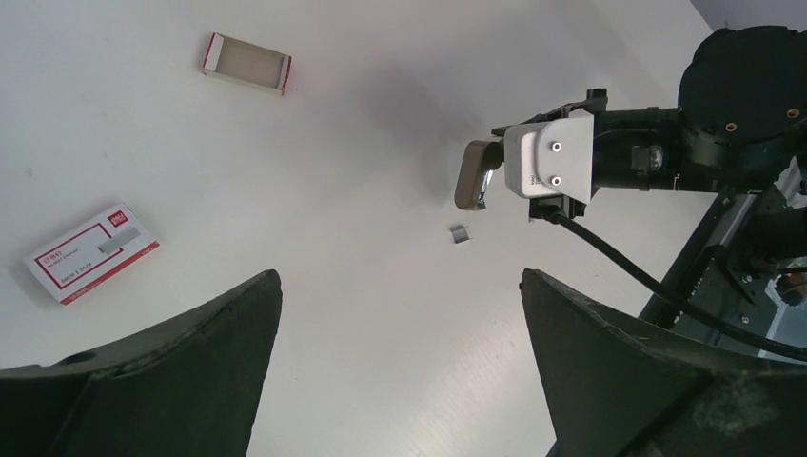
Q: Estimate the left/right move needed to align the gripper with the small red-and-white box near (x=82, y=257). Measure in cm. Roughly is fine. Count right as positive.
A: -22
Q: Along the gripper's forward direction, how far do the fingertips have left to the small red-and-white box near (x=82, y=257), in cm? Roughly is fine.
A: 8
